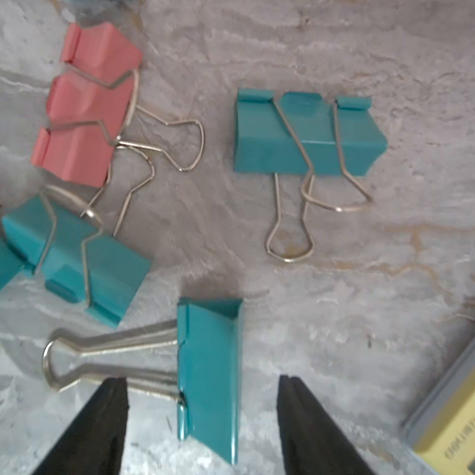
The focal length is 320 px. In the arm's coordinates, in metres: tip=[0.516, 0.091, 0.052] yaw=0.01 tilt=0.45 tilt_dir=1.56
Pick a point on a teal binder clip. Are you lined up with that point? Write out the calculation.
Teal binder clip: at (206, 332)
Where the gripper would land: (207, 357)
Gap right in the picture ≈ -0.001 m
Gap up in the picture ≈ 0.009 m
Picture right, in the arm's axes = (cos(yaw), sin(yaw)) = (cos(0.01), sin(0.01)) = (1.000, 0.010)
Picture up, in the arm's axes = (-sin(yaw), cos(yaw)) = (-0.010, 1.000)
Move = gap right × picture right + gap up × picture up = -0.001 × (1.000, 0.010) + 0.009 × (-0.010, 1.000) = (-0.001, 0.009) m
Target = tip + move = (0.516, 0.091) + (-0.001, 0.009) = (0.515, 0.100) m
Length of the move = √((-0.001)² + 0.009²) = 0.009 m
Lined up (within 0.02 m)? 0.009 < 0.02, so yes
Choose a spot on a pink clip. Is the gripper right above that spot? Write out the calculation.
Pink clip: at (74, 153)
Where the gripper would land: (207, 357)
Gap right in the picture ≈ -0.046 m
Gap up in the picture ≈ 0.068 m
Picture right, in the arm's axes = (cos(yaw), sin(yaw)) = (cos(0.01), sin(0.01)) = (1.000, 0.010)
Picture up, in the arm's axes = (-sin(yaw), cos(yaw)) = (-0.010, 1.000)
Move = gap right × picture right + gap up × picture up = -0.046 × (1.000, 0.010) + 0.068 × (-0.010, 1.000) = (-0.047, 0.068) m
Target = tip + move = (0.516, 0.091) + (-0.047, 0.068) = (0.469, 0.159) m
Length of the move = √((-0.047)² + 0.068²) = 0.083 m
Lined up (within 0.02 m)? 0.083 ≥ 0.02, so no
